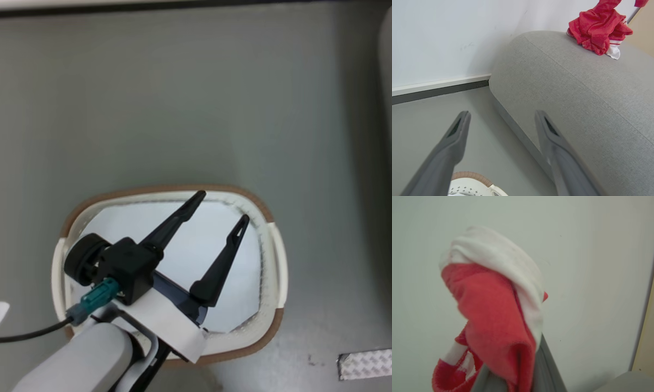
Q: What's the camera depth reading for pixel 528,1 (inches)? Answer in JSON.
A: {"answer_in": 23.0}
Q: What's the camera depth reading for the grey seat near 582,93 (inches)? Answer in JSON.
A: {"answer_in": 15.2}
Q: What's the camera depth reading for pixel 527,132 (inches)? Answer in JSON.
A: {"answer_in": 19.1}
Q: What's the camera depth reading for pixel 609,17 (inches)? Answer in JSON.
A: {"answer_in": 18.4}
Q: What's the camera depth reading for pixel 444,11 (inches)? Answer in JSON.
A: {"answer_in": 15.7}
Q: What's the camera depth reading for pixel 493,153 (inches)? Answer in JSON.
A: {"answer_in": 20.1}
